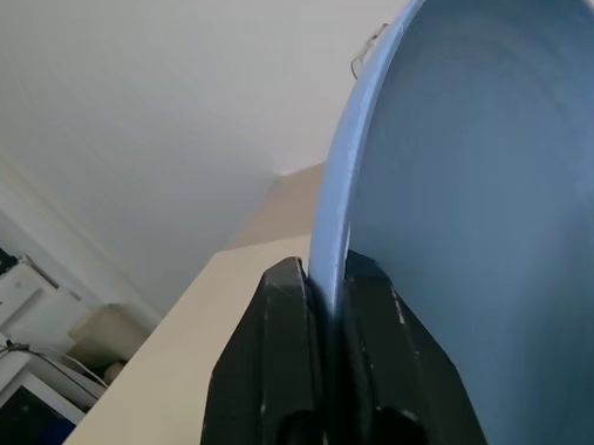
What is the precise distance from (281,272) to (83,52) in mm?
947

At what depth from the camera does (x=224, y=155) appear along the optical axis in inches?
35.23

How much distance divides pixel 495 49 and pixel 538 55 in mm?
24

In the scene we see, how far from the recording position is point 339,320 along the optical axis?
74mm

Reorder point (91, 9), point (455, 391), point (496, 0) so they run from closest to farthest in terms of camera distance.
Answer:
point (455, 391) → point (496, 0) → point (91, 9)

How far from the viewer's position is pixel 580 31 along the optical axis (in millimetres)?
162

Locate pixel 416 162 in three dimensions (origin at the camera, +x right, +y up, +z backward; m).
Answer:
(0.032, 0.016, -0.127)

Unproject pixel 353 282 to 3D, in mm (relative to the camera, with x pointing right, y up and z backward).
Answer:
(9, -10, -76)

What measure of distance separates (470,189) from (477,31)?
1.80 inches

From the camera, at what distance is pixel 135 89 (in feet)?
2.875

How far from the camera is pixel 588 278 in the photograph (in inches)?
7.21

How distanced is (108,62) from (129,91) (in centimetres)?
6.3

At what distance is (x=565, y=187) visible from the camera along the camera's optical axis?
181 mm

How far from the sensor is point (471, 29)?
5.34 inches

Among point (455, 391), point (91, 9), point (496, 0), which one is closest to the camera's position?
point (455, 391)

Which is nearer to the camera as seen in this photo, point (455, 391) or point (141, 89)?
point (455, 391)

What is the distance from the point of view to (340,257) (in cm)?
7.7

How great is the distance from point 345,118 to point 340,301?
0.115ft

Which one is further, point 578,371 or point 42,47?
point 42,47

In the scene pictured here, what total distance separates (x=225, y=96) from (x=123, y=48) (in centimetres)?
21.3

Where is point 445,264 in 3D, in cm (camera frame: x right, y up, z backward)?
(4.3, -1.2, -13.8)

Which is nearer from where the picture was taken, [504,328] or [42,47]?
[504,328]

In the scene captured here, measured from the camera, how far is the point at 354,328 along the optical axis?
6.9 centimetres
